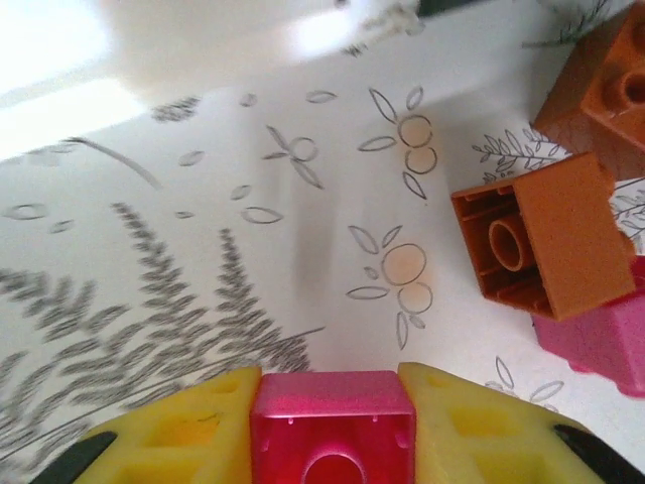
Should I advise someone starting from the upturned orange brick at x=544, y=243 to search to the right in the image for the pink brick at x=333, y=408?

No

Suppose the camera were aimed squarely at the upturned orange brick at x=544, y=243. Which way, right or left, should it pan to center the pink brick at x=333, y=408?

Left

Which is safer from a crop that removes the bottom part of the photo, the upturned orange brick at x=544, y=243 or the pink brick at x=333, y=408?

The upturned orange brick

